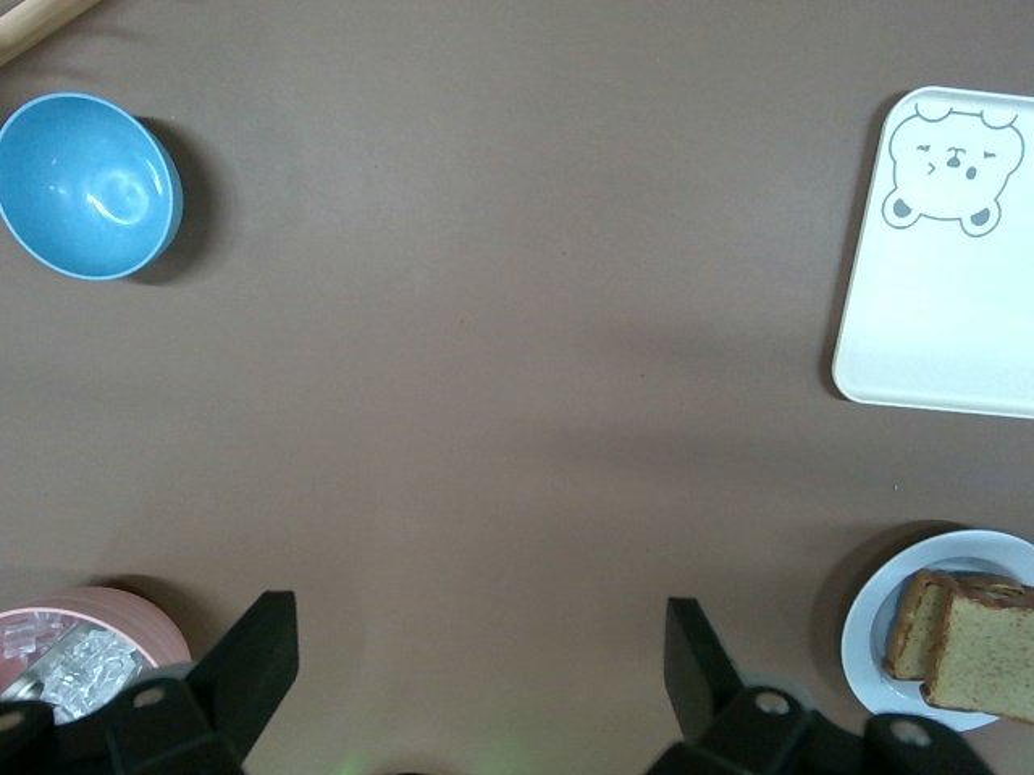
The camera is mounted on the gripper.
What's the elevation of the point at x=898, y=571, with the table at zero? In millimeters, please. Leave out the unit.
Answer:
31
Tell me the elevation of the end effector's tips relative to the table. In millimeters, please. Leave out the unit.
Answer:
404
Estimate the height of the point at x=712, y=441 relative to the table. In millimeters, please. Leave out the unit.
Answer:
0
